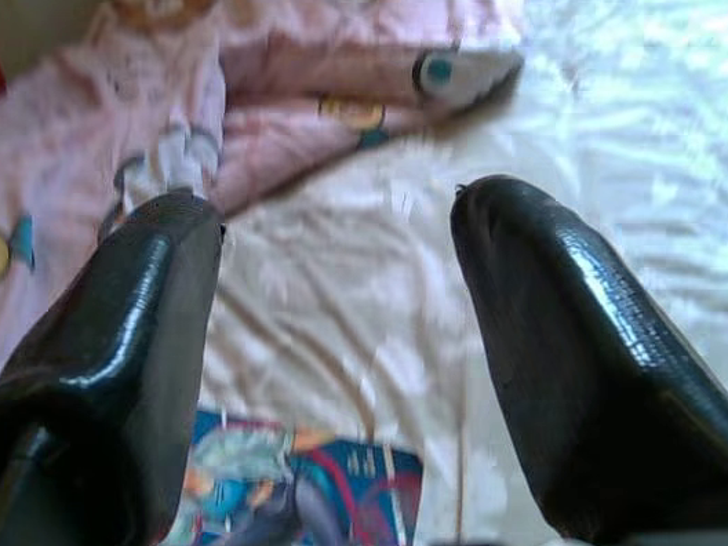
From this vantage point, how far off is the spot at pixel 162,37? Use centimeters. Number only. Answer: 74.0
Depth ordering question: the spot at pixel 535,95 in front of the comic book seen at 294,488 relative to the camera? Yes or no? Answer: No.
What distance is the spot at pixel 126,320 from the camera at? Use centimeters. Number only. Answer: 6.0
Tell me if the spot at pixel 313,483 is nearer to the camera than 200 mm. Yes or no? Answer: No.
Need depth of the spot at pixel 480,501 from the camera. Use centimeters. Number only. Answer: 36.0
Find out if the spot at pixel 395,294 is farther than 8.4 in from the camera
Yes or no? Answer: Yes.
